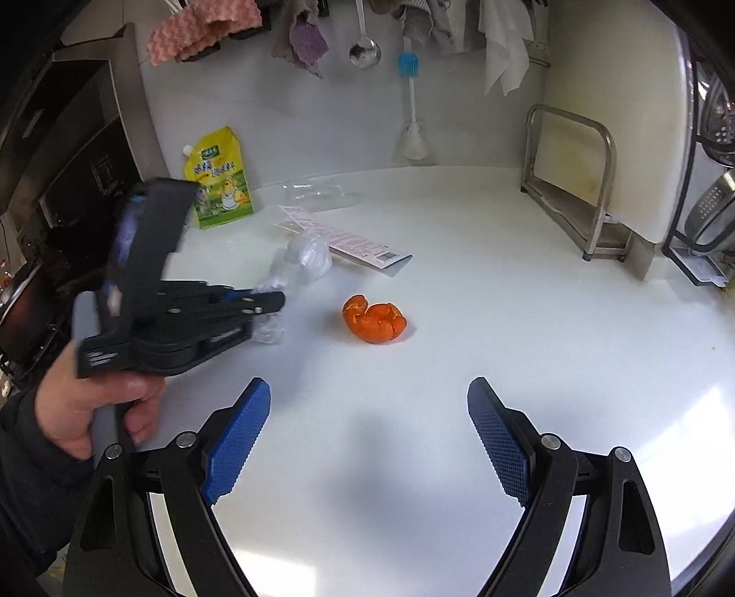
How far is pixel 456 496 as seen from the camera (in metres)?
0.135

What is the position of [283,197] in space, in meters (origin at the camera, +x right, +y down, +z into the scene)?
(-0.151, -0.206, 0.454)

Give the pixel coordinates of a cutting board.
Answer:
(620, 105)

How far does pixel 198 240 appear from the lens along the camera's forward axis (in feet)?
1.409

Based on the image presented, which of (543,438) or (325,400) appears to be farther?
(325,400)

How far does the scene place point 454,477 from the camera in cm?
14.3

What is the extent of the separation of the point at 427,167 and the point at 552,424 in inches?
16.28

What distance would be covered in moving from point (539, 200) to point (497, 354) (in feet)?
1.032

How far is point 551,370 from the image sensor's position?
0.182m

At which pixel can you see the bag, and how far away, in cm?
(308, 256), 22.5 cm

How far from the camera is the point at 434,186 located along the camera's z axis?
433mm

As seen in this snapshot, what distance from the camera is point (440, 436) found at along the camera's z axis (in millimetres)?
164

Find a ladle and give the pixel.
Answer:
[365,51]

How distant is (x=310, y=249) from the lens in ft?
0.737

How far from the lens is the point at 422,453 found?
0.518ft

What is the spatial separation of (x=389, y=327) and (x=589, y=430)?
17.2cm

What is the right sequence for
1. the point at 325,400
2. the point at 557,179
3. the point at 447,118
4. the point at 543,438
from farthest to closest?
the point at 447,118, the point at 557,179, the point at 325,400, the point at 543,438

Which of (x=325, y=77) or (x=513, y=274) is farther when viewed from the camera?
(x=325, y=77)

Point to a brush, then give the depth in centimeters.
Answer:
[411, 109], 34.7 centimeters

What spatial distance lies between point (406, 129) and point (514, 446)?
1.474 ft

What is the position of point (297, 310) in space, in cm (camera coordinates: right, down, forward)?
(-6.7, -0.3, 26.3)
